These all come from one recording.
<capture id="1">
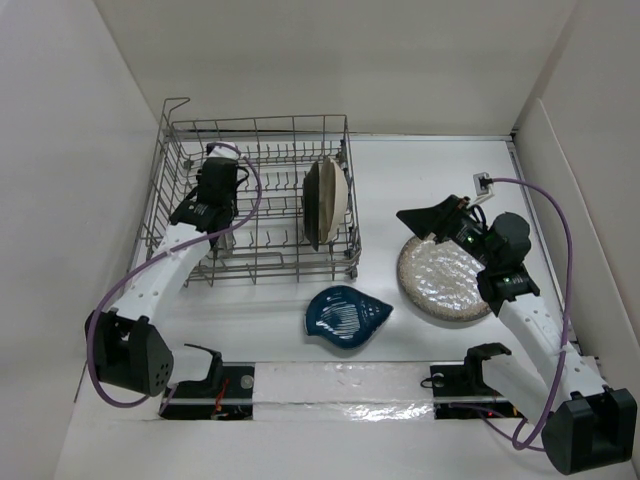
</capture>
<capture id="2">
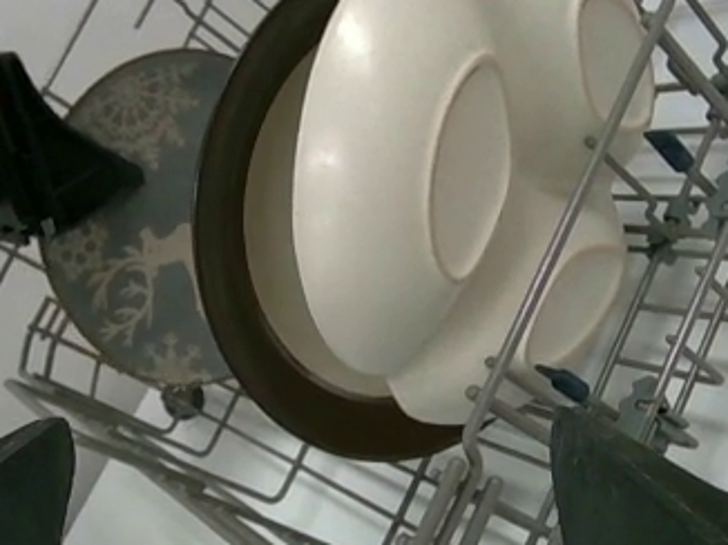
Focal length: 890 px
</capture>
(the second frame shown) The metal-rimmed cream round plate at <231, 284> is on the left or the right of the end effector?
Left
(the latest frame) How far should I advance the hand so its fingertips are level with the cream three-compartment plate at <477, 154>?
15.6 cm
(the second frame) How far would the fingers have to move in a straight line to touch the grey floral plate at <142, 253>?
38.9 cm
